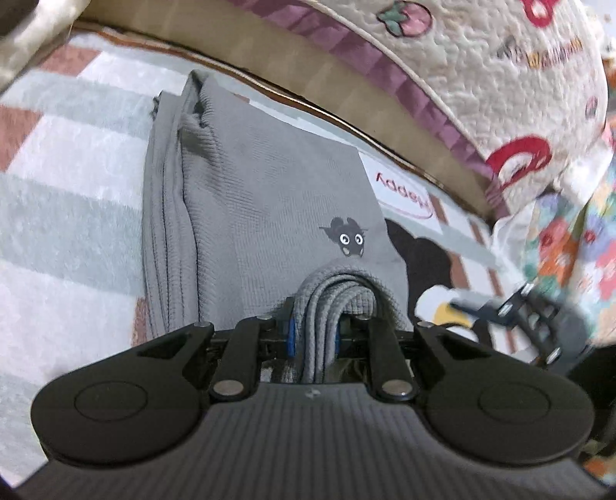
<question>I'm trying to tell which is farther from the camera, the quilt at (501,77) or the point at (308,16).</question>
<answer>the quilt at (501,77)</answer>
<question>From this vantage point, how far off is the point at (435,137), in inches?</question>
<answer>about 19 inches</answer>
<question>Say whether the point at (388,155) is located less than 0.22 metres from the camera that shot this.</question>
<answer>no</answer>
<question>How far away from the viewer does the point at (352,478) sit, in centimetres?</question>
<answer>about 4 centimetres</answer>
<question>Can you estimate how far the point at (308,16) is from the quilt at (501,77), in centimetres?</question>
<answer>about 34 centimetres</answer>
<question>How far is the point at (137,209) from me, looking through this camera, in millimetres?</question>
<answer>about 177 millimetres</answer>
